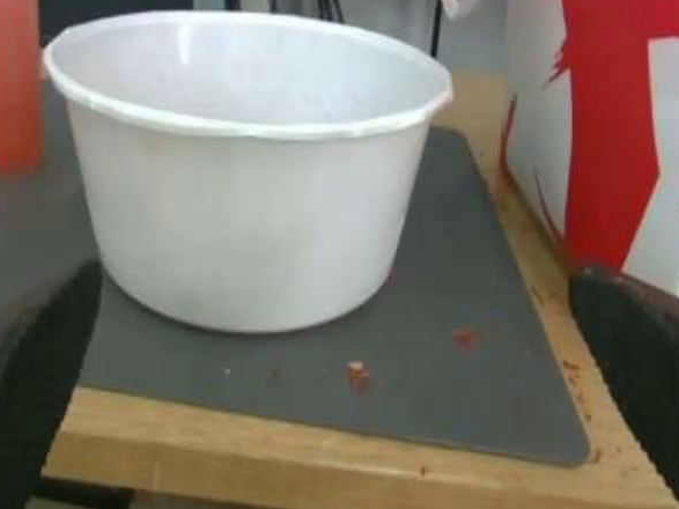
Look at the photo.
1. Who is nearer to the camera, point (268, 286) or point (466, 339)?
point (268, 286)
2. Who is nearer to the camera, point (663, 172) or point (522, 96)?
point (663, 172)
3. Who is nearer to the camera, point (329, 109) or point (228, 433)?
point (228, 433)
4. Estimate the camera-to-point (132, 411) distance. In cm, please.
24.0 centimetres
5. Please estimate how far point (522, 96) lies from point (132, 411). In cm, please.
31.9 centimetres
